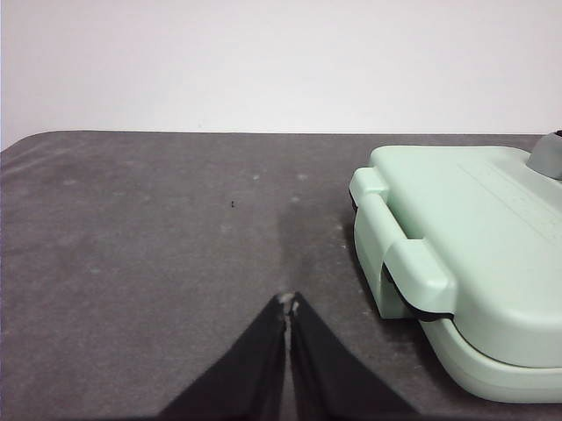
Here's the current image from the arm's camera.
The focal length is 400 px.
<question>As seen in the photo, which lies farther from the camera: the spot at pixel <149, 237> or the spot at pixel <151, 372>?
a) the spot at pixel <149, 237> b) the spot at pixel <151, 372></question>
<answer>a</answer>
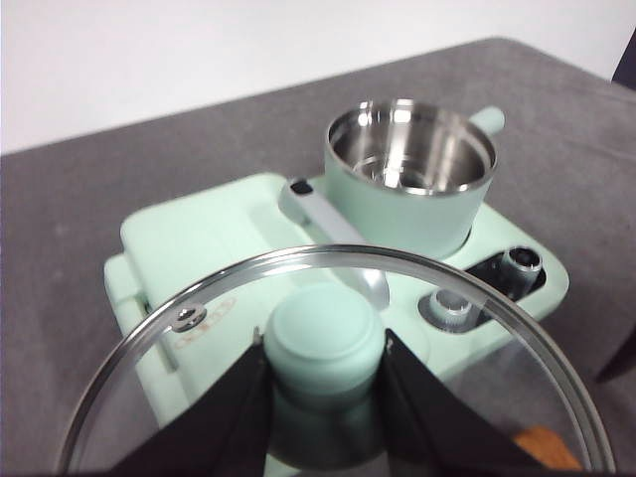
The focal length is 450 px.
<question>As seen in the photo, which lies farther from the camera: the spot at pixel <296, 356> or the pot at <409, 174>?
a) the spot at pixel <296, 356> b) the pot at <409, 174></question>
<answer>b</answer>
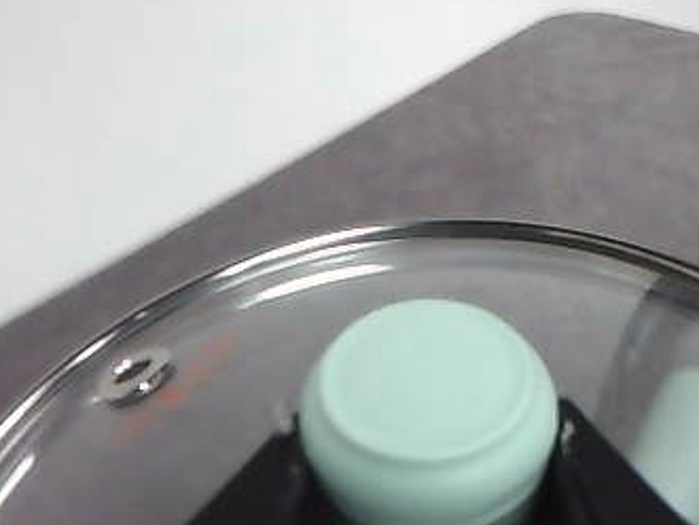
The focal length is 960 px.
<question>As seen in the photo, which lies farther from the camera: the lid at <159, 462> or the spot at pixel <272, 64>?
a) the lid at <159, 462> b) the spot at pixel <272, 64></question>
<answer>b</answer>
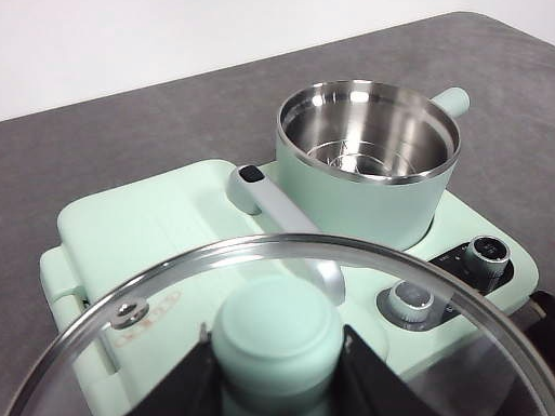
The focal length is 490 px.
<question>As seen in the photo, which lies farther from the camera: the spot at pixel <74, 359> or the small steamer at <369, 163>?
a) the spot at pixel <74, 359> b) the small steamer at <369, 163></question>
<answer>b</answer>
